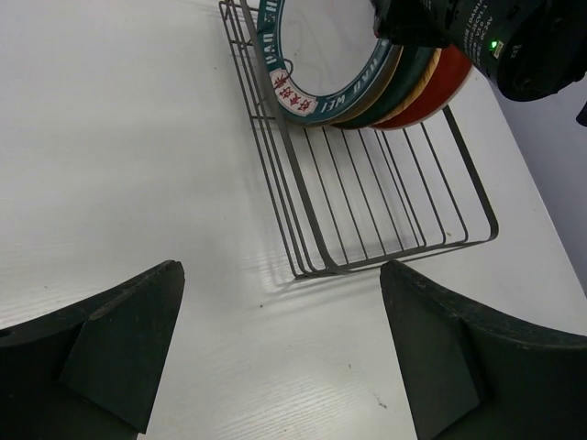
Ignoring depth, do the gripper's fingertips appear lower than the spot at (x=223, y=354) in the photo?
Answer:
No.
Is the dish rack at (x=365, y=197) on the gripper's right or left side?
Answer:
Right, that's it.
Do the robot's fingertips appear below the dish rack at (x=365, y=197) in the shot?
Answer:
Yes.
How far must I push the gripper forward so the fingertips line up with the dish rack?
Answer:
Estimated 9.8 inches.
